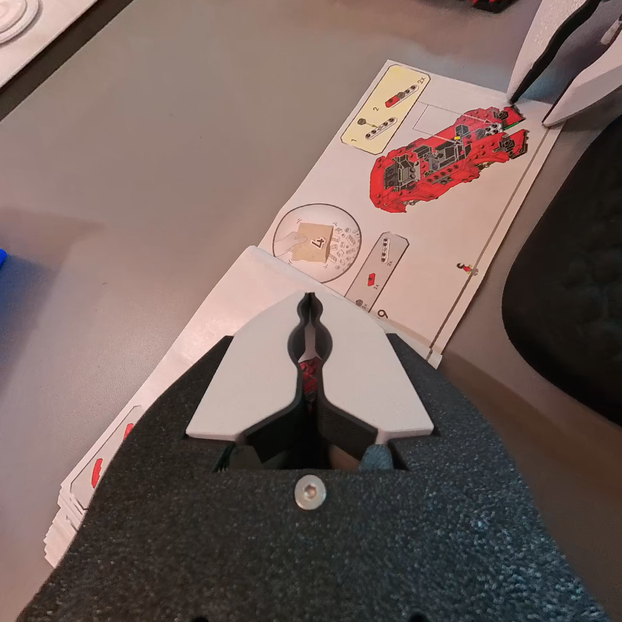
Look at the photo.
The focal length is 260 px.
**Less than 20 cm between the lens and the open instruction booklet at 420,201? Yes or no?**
Yes.

